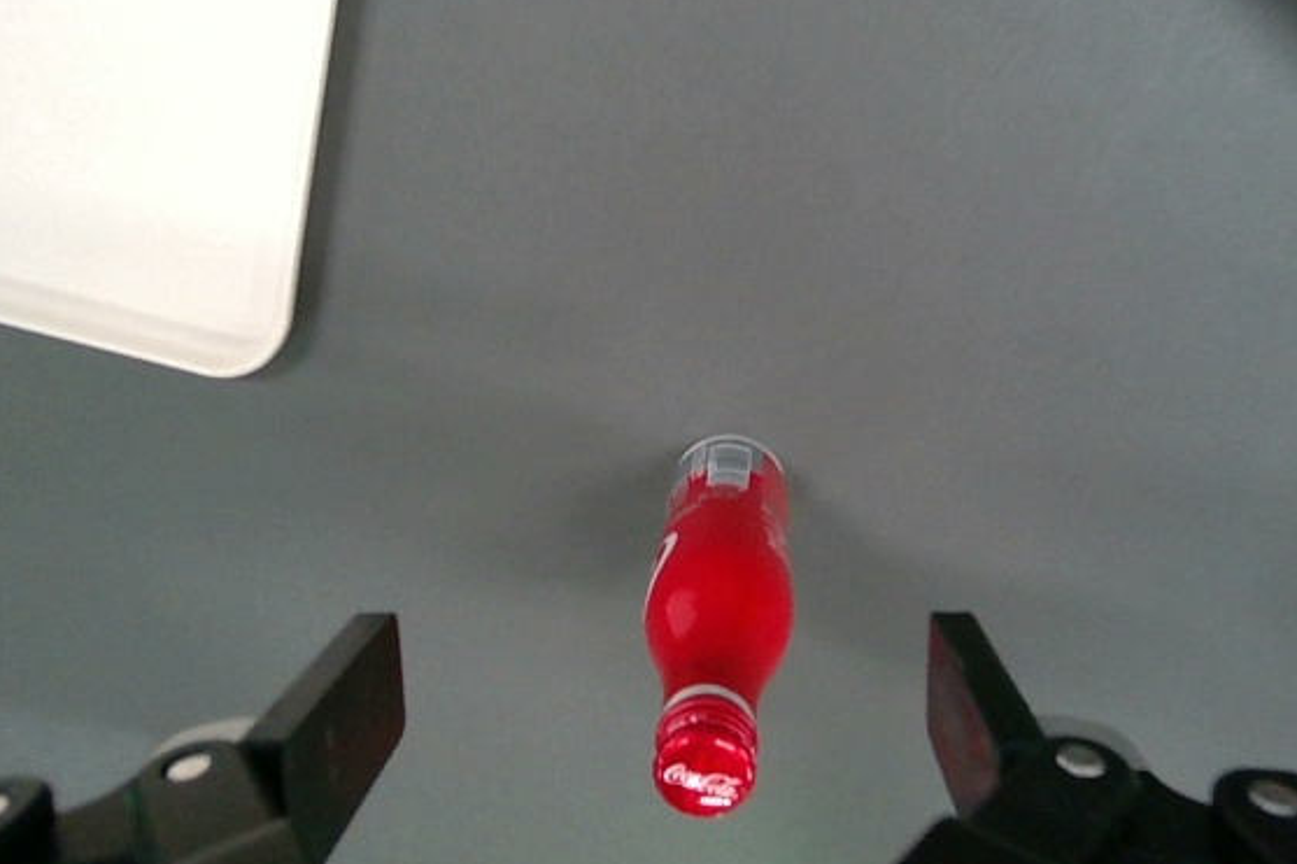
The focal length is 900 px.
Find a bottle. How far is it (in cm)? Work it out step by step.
Location: (718, 632)
Opposite edges: (646, 626), (792, 626)
Apparent size = 792 − 646 = 146 px
Physical size ≈ 4.9 cm
Distance from the camera = focal length × physical size / apparent size = 900 × 4.9 / 146 = 30.2 cm
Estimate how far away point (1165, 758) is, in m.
0.446
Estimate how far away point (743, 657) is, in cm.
27.5
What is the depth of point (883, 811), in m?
0.459
